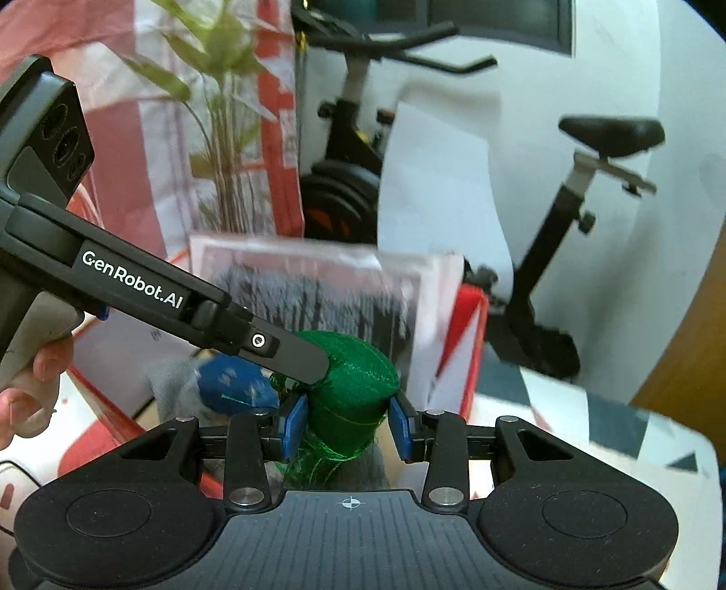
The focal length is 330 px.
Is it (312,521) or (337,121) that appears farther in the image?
(337,121)

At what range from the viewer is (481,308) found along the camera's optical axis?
258 mm

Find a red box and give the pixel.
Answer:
[467,327]

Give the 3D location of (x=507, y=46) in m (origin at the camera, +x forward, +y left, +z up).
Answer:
(0.643, -0.456, 0.765)

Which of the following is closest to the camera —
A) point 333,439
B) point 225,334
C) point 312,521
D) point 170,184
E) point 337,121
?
point 312,521

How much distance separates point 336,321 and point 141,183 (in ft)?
1.537

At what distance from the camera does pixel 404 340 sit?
0.906 ft

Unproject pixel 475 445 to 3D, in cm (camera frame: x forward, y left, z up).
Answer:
(8.6, -3.7, -3.6)

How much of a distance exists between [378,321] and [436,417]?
0.588 ft

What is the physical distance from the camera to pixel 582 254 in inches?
33.37

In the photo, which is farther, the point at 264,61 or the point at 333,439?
the point at 264,61

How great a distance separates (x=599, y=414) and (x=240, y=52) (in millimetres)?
860

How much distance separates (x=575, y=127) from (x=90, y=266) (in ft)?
2.521

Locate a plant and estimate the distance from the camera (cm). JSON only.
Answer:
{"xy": [218, 113], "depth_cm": 54.9}

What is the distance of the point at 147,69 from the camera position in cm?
38.2

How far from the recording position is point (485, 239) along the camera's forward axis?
0.775 meters

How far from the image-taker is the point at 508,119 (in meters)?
0.770

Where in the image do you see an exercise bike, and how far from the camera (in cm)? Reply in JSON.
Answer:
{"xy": [566, 226], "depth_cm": 60.9}

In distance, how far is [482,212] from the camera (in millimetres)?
807

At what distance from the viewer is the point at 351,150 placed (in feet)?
2.670
